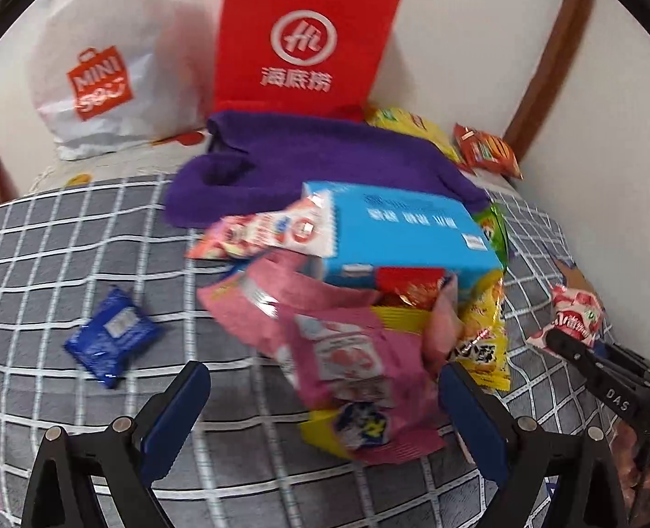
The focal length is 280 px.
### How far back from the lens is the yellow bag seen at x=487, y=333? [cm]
approx. 16.8 centimeters

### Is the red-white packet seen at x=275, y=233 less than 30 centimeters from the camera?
yep

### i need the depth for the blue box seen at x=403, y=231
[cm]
approx. 18.9 centimeters

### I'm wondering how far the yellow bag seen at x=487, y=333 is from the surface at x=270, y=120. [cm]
approx. 36.0 centimeters

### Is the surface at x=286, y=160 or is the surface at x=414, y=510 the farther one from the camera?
the surface at x=286, y=160

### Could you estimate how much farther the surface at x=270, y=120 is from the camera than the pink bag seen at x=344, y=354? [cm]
approx. 23.7 centimeters

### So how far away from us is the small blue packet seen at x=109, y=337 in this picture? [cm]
approx. 13.4 centimeters

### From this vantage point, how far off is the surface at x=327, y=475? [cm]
approx. 12.4 centimeters

